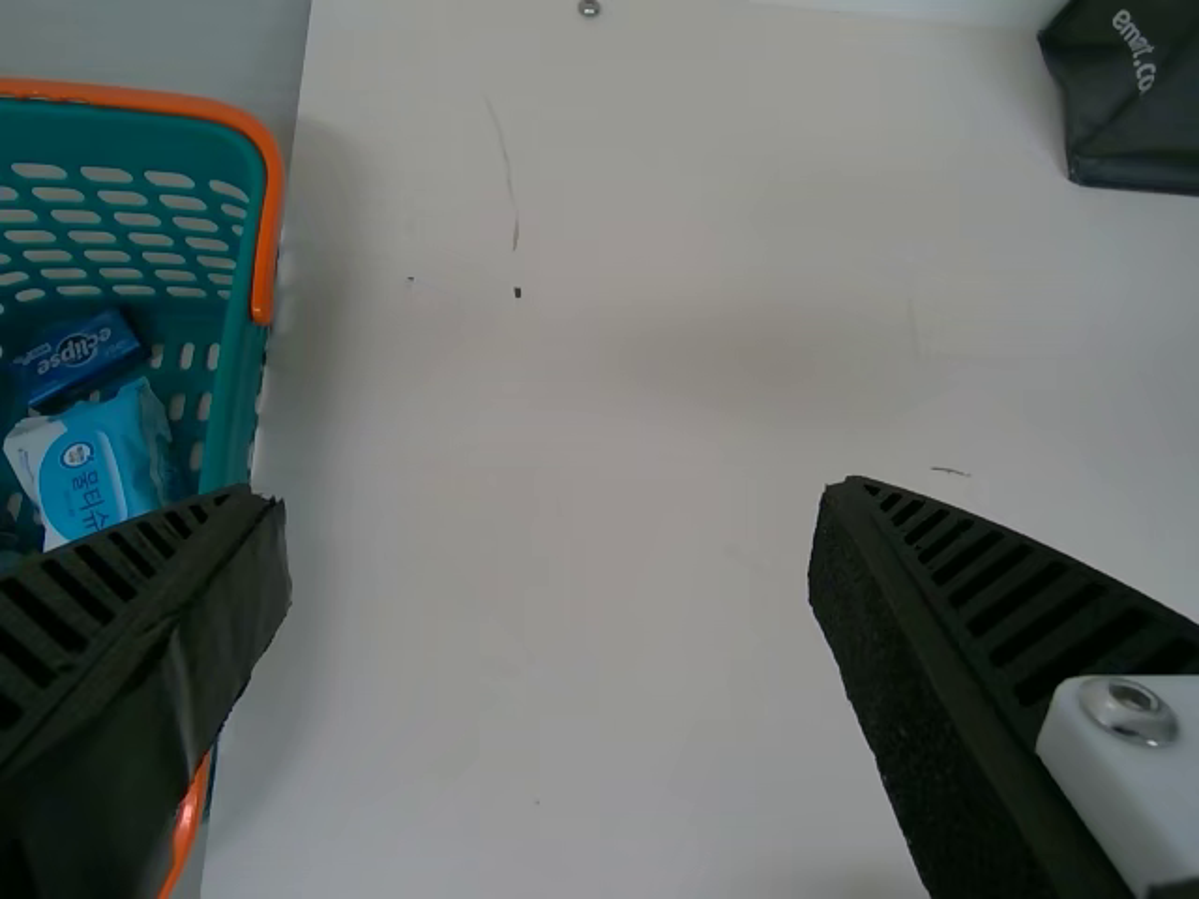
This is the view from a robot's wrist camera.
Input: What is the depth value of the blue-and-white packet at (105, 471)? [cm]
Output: 42.6 cm
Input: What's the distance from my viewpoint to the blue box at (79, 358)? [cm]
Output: 47.9 cm
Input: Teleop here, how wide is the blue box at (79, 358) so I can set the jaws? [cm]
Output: 4.8 cm
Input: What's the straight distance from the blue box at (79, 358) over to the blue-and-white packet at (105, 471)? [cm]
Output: 10.4 cm
